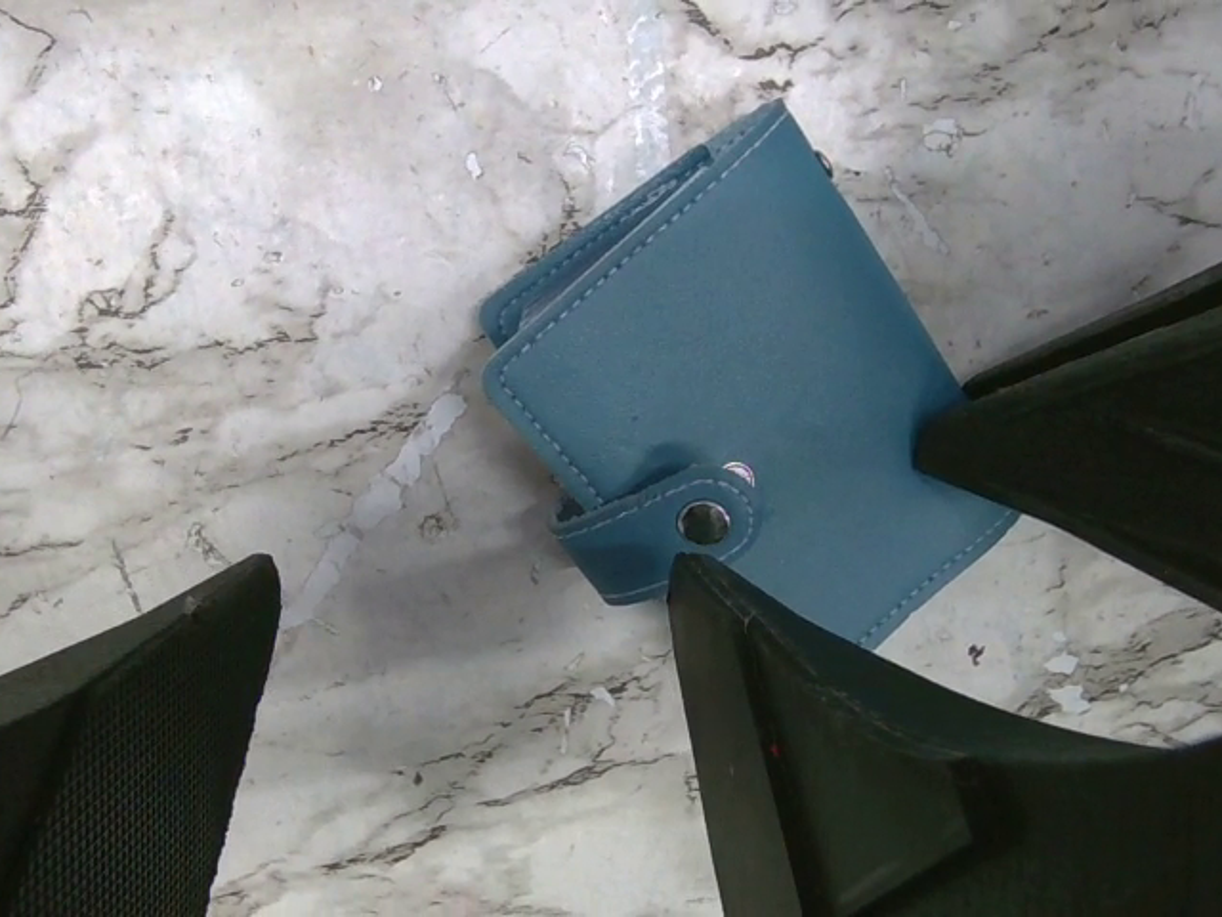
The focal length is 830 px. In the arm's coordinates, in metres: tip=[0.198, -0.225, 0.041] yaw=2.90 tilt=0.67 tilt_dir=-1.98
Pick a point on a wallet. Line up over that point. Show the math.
Wallet: pixel (716, 373)
Where the gripper would land: (459, 522)
Offset right in the picture ≈ 0.047 m
Offset up in the picture ≈ 0.033 m
Picture right, in the arm's axes = (cos(yaw), sin(yaw)) = (cos(2.90), sin(2.90)) = (-0.971, 0.239)
Picture up, in the arm's axes = (-sin(yaw), cos(yaw)) = (-0.239, -0.971)
Move = offset right × picture right + offset up × picture up = 0.047 × (-0.971, 0.239) + 0.033 × (-0.239, -0.971) = (-0.054, -0.021) m
Target = tip + move = (0.198, -0.225) + (-0.054, -0.021) = (0.144, -0.246) m
Distance to move = √((-0.054)² + (-0.021)²) = 0.058 m
Lined up to begin with (within 0.02 m)? 0.058 ≥ 0.02, so no
